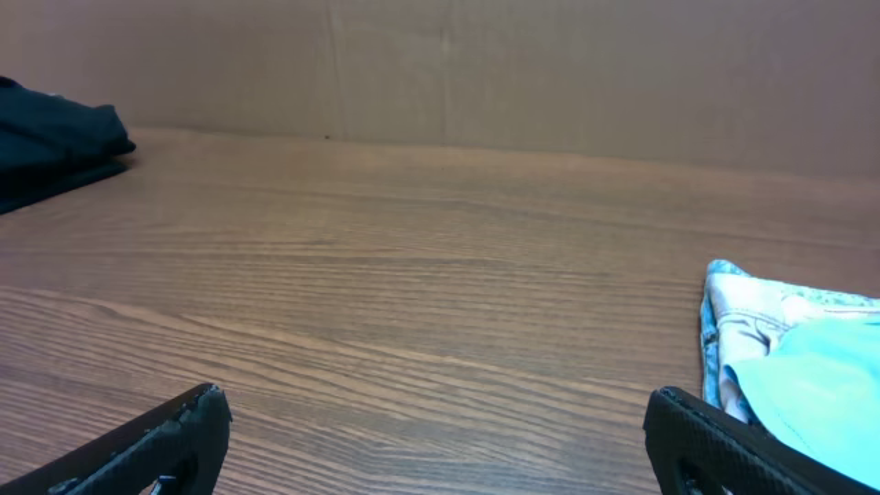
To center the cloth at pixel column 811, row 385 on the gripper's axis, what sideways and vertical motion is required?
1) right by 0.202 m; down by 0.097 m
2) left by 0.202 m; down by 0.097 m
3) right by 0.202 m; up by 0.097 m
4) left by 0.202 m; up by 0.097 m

1

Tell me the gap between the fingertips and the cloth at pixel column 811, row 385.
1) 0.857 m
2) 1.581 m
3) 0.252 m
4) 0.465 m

3

